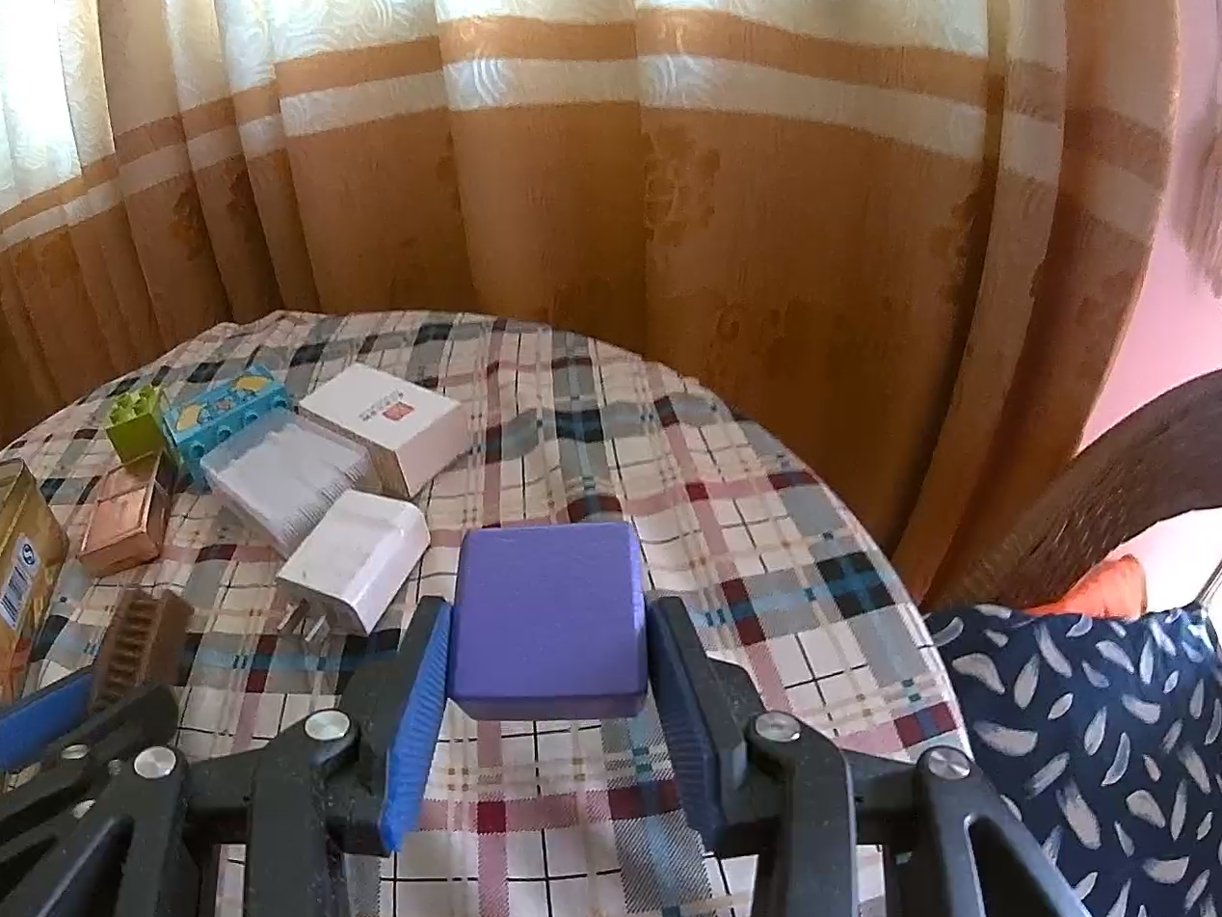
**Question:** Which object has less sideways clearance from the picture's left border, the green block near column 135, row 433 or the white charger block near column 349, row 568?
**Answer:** the green block

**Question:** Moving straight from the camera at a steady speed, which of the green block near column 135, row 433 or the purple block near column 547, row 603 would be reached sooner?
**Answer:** the purple block

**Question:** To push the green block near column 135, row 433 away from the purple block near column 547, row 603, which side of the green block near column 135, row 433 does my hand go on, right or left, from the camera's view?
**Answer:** right

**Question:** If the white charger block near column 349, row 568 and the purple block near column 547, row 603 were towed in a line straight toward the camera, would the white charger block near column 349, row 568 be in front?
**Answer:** no

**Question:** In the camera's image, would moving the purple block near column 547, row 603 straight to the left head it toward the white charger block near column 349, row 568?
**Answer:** yes

